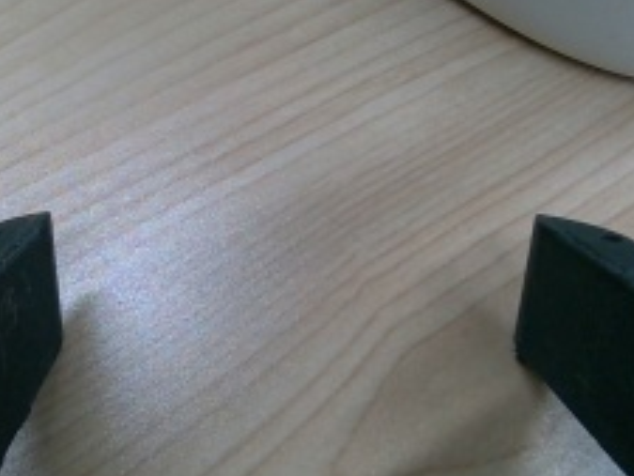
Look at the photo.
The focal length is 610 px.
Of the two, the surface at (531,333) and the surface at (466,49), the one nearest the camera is the surface at (531,333).
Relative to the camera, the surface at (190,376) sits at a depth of 97 mm.
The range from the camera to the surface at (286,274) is 107 mm.
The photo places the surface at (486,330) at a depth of 107 mm.
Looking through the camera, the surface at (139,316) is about 100 mm away.
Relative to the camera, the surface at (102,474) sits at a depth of 88 mm.
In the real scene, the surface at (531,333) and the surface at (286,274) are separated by 39 mm, point to point.
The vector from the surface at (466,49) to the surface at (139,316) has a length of 90 mm.
